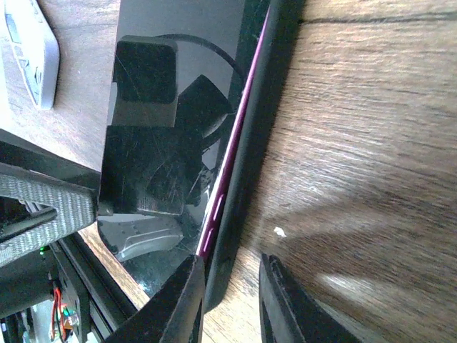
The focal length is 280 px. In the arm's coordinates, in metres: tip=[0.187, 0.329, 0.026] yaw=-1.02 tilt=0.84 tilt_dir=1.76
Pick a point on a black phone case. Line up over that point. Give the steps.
Black phone case: pixel (284, 17)
Where the gripper would land: (256, 260)
Offset right in the image ≈ 0.014 m
Offset up in the image ≈ 0.080 m
Image right, in the arm's axes = (cos(yaw), sin(yaw)) = (cos(-1.02), sin(-1.02)) = (0.523, -0.852)
Image up, in the arm's axes = (-sin(yaw), cos(yaw)) = (0.852, 0.523)
Move = offset right × image right + offset up × image up = 0.014 × (0.523, -0.852) + 0.080 × (0.852, 0.523) = (0.075, 0.030) m
New position = tip + move = (0.187, 0.329) + (0.075, 0.030) = (0.262, 0.359) m
Distance to move = √(0.075² + 0.030²) = 0.081 m
Lined up already (within 0.02 m)? 0.081 ≥ 0.02, so no
